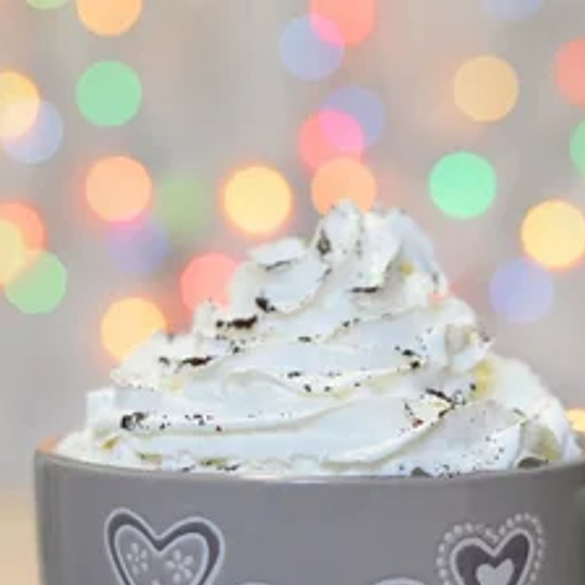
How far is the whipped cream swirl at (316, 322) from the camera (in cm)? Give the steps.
Endpoints: (56, 449), (579, 449)
Physical span ≈ 9.6 cm
Apparent span = 579 − 56 = 523 px
Focal length ≈ 3640 px
Depth = focal length × physical span ÷ apparent span = 3640 × 9.6 ÷ 523 = 66.8 cm
